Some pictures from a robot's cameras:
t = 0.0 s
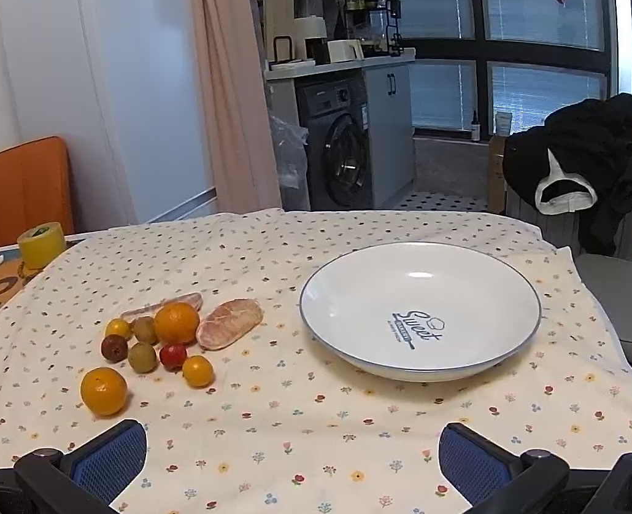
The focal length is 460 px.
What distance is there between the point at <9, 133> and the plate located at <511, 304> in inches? 61.8
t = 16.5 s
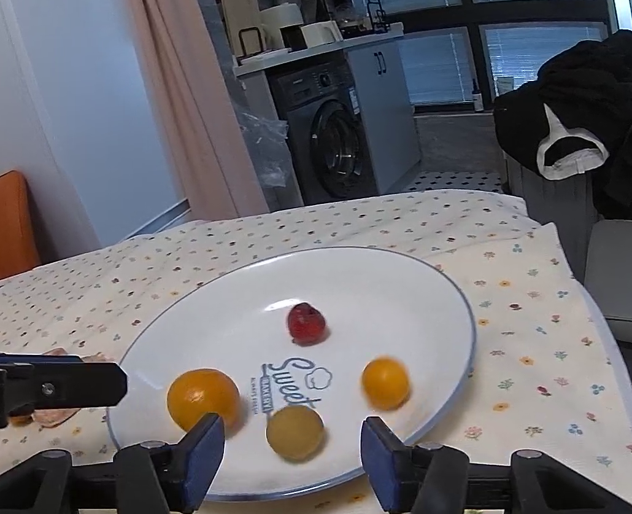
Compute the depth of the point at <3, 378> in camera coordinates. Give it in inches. 4.8
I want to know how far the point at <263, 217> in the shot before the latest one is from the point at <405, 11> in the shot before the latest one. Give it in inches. 103.6
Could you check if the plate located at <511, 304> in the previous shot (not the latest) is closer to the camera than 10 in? No.
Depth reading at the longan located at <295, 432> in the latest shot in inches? 7.9
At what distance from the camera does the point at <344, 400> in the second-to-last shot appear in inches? 13.1
